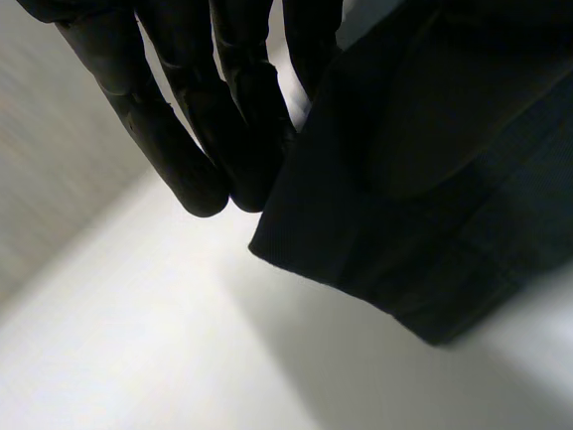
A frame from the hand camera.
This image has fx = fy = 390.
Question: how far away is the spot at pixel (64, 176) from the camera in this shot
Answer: 0.555 m

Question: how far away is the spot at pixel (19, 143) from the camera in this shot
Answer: 0.515 m

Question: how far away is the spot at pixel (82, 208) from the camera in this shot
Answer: 0.581 m

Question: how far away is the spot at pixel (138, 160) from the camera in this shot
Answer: 0.593 m

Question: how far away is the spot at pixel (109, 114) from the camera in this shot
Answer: 0.561 m

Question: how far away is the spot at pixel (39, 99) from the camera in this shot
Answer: 0.510 m

